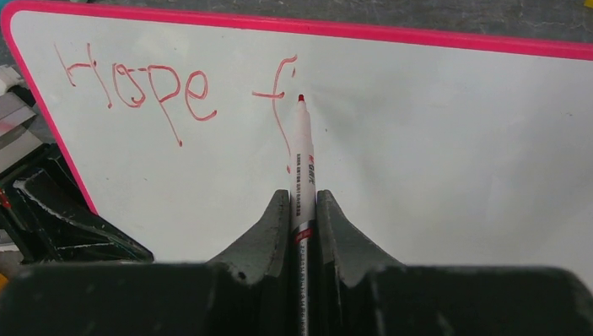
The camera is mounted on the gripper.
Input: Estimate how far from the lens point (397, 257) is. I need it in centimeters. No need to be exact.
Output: 25 centimeters from the camera.
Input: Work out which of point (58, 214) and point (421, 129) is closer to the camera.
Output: It's point (421, 129).
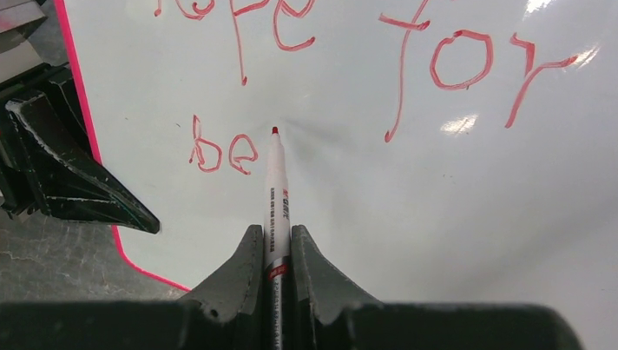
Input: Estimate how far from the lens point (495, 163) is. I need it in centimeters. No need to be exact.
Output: 17 centimeters from the camera.
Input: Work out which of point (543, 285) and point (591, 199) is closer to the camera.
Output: It's point (591, 199).
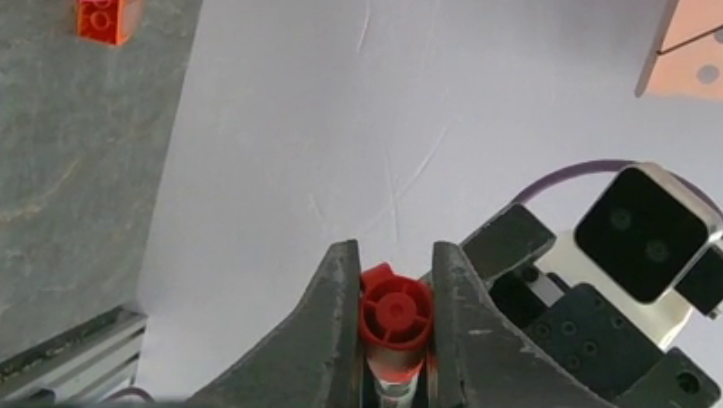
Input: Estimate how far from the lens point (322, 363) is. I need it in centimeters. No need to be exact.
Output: 10 centimeters from the camera.
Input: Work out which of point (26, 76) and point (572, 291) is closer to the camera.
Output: It's point (572, 291).
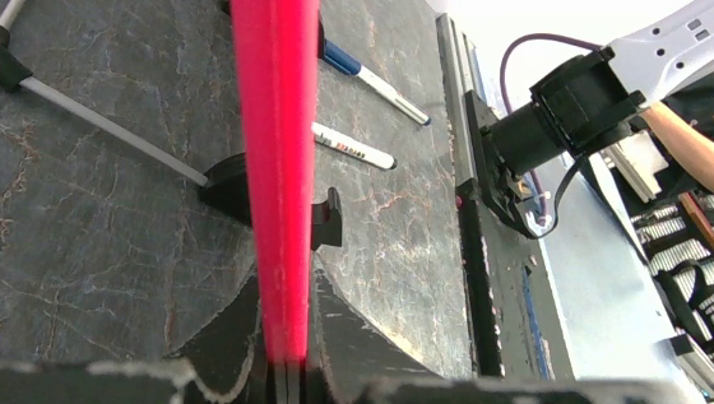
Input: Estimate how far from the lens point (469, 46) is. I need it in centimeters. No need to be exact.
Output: 83 centimeters from the camera.
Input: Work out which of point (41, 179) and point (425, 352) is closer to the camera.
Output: It's point (41, 179).
